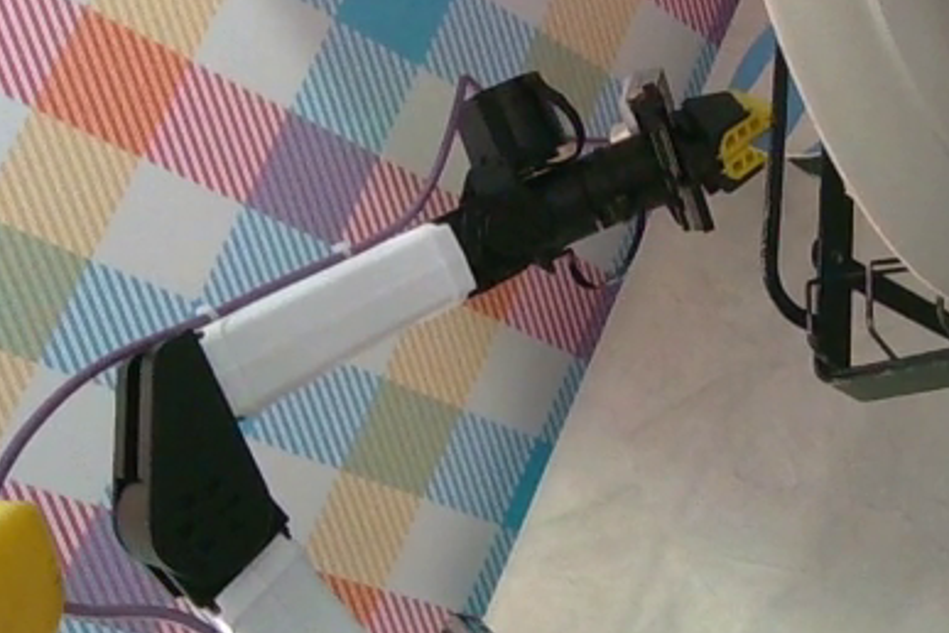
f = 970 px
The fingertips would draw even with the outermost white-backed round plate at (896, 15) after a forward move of seven inches.
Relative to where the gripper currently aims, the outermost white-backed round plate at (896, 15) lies four inches to the right and zero inches up.
